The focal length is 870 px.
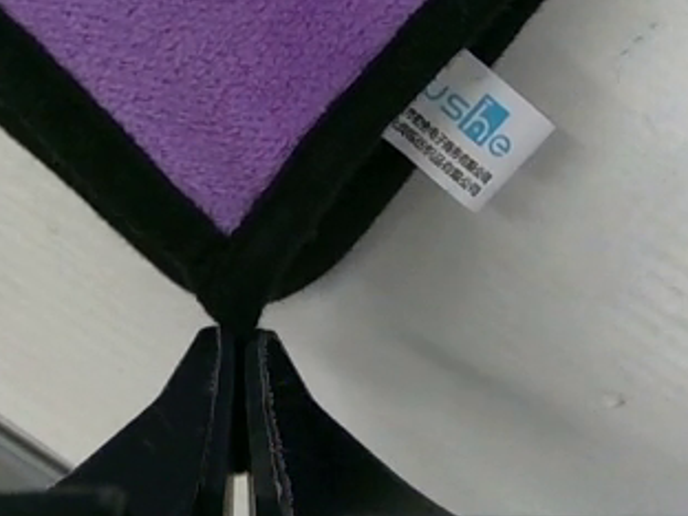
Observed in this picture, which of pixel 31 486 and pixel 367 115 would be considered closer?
pixel 367 115

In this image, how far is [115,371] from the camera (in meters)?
0.210

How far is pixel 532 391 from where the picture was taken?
18.9cm

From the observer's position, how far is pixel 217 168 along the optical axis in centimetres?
15.7

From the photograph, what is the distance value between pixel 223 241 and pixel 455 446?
76 millimetres

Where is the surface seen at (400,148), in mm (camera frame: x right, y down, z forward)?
(10, -20, 159)

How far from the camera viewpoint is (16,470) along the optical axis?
8.95 inches

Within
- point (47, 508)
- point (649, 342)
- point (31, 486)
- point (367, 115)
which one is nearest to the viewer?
point (47, 508)

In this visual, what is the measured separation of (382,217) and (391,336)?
0.088ft

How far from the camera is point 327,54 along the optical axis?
150 mm

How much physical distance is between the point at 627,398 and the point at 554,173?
0.163 ft

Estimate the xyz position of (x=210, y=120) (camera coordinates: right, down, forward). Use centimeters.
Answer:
(-2.4, -2.5, 15.6)

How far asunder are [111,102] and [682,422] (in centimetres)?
13.1

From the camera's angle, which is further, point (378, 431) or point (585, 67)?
point (378, 431)

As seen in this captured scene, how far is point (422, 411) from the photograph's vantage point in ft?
0.643

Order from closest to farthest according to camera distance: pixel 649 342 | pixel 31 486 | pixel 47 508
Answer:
pixel 47 508 < pixel 649 342 < pixel 31 486

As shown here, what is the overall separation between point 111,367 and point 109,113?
0.075 m

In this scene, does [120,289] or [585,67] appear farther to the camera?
[120,289]

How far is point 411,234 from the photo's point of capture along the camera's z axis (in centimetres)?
18.4

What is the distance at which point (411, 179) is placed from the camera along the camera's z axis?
180mm

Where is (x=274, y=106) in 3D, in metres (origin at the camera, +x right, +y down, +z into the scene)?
(-0.012, -0.027, 0.153)

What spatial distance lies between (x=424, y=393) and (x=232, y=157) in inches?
2.83

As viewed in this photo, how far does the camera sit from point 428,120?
15.6 centimetres
